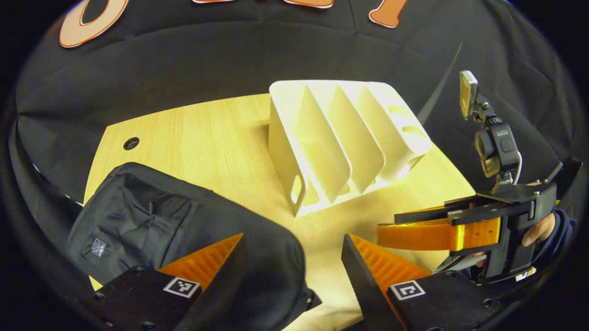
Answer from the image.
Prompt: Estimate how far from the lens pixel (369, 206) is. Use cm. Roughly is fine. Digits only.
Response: 42

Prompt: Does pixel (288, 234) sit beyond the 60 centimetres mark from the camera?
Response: No.

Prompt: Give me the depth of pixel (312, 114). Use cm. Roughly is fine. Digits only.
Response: 40

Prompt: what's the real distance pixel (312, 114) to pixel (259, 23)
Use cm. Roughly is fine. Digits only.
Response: 33

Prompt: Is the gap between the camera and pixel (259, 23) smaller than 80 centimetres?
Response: Yes.

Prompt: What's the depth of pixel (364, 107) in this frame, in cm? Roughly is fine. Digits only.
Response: 46

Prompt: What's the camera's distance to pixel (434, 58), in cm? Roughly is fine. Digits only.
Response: 66

